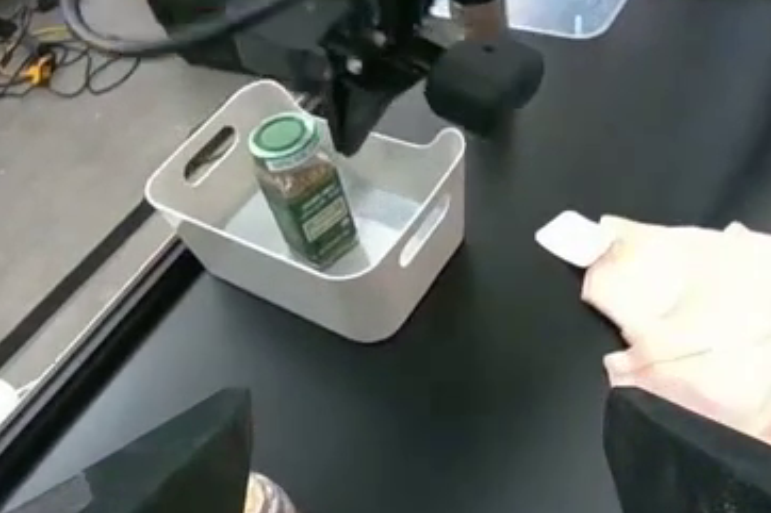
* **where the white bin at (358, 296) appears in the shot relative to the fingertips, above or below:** Above
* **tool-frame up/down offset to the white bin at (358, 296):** Down 9 cm
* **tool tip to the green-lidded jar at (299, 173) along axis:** 33 cm
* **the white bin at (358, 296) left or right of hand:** Left
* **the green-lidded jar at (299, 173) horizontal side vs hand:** Left
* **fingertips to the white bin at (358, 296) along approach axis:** 29 cm
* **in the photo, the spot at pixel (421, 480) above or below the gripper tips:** Below
